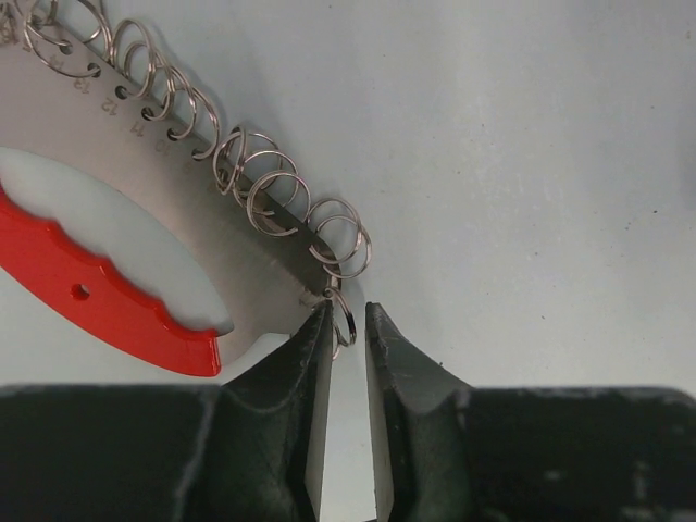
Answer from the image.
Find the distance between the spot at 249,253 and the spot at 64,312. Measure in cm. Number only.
7.6

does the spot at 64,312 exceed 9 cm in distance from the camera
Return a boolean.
True

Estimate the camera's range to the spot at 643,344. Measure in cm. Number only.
16.8

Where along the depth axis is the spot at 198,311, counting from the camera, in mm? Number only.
165

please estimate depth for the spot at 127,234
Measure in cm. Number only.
15.5

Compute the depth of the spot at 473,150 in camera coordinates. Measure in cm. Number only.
14.4

